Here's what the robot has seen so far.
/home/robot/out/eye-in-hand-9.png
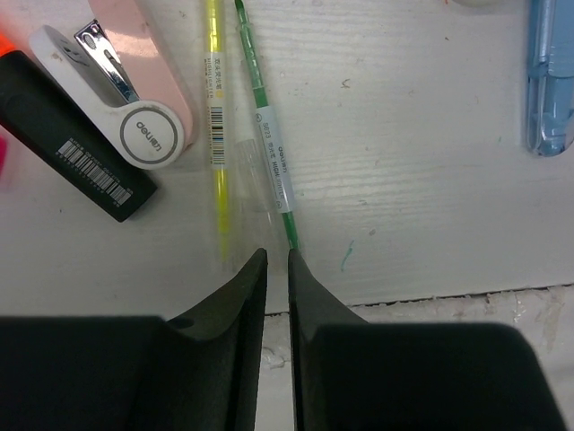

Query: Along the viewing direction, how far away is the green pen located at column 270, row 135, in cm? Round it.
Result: The depth is 16 cm.
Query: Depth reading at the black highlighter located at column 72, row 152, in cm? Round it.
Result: Approximately 14 cm.
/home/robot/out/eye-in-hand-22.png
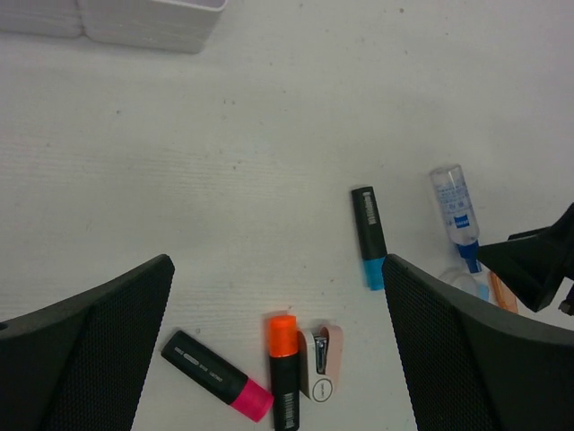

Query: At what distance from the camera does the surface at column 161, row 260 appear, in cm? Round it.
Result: That's 14 cm.
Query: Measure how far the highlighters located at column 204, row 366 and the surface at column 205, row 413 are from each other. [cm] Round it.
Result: Around 5 cm, point to point.
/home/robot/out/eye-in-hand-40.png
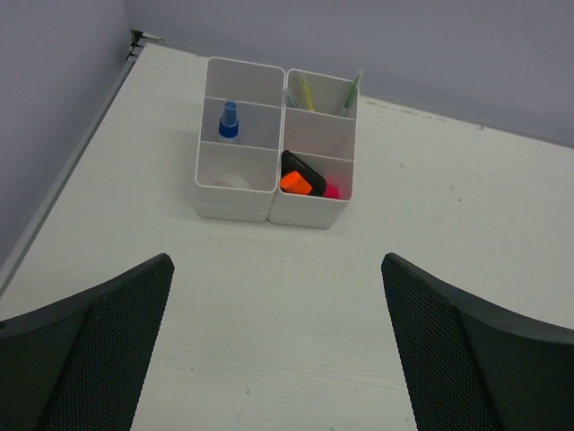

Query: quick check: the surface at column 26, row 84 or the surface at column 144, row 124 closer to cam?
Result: That's the surface at column 26, row 84.
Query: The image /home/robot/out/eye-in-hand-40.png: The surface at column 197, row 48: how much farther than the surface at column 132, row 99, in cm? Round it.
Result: The surface at column 197, row 48 sits 11 cm further back.
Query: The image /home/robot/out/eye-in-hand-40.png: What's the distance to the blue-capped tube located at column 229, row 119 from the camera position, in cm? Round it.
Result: 39 cm.
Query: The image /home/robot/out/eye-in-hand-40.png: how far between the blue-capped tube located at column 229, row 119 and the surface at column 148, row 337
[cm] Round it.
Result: 31 cm
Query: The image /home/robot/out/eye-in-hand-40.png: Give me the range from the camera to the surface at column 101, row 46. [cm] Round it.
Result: The depth is 54 cm.
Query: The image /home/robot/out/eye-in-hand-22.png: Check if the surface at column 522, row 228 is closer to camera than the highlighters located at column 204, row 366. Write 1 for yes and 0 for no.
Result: 0
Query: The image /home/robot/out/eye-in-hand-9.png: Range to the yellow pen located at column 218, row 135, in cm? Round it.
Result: Approximately 15 cm.
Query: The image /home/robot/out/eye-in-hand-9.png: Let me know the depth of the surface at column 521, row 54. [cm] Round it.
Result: I'd say 16 cm.
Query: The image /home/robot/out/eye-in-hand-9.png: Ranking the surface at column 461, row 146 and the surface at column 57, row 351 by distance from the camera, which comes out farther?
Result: The surface at column 461, row 146 is farther.
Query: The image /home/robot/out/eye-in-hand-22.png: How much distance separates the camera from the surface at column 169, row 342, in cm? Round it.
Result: Roughly 28 cm.
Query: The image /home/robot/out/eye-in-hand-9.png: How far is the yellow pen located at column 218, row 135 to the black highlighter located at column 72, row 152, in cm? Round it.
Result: About 6 cm, straight-line.
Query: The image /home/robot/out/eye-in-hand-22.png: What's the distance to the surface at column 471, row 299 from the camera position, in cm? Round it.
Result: Estimated at 10 cm.
